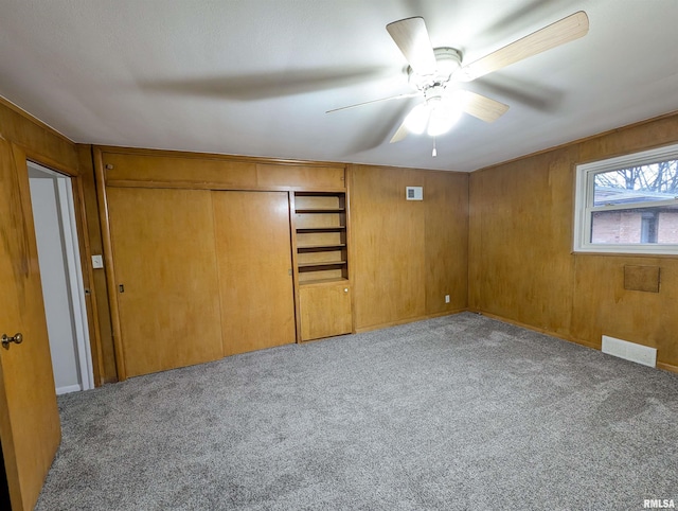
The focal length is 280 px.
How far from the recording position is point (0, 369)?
130cm

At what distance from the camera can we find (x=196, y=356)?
9.90 feet

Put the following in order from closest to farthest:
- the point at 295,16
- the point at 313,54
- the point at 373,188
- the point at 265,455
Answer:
the point at 295,16
the point at 313,54
the point at 265,455
the point at 373,188

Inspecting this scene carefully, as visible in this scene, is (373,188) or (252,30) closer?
(252,30)

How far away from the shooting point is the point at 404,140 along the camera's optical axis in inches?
108

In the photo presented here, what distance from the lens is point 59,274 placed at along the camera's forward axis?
250 cm

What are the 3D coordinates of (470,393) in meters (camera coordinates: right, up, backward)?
(1.09, -1.14, -2.28)

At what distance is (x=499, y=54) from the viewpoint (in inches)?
46.3

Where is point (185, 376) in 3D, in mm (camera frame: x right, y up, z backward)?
(-1528, -1211, -2754)

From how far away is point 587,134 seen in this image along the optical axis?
2.78 m

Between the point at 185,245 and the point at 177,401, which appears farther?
the point at 185,245

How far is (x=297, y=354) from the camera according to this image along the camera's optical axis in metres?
3.17

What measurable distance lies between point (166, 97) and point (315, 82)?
37.9 inches

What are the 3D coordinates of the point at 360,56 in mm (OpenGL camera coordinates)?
(112, 1022, -1419)

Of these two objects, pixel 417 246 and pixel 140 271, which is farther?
pixel 417 246

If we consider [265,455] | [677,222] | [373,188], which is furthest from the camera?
[373,188]

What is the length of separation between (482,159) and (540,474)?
131 inches

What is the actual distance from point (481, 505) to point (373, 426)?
2.45 feet

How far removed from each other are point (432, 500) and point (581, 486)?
78cm

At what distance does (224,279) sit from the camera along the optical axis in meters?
3.12

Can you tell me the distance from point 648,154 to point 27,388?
4950 mm

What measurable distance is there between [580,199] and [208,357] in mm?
4464

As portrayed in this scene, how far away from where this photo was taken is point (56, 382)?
252 centimetres
